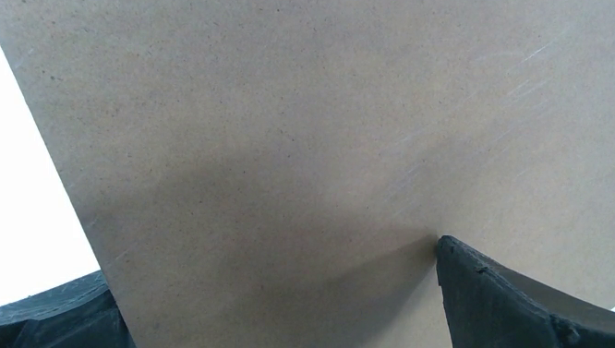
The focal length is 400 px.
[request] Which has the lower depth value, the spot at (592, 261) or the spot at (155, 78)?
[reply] the spot at (155, 78)
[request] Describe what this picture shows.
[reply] A close-up of a plain brown, cardboard-like surface fills most of the view, with dark gripper fingers at the lower left and lower right and a bright white area on the left.
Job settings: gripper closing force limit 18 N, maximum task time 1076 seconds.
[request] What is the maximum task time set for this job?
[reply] The maximum task time is 1076 seconds.
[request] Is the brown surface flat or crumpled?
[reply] Mostly flat, with light scuffs
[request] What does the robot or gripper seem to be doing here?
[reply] Handling a brown cardboard-like sheet
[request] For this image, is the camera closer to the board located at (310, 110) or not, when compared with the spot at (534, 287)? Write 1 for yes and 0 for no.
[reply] 0
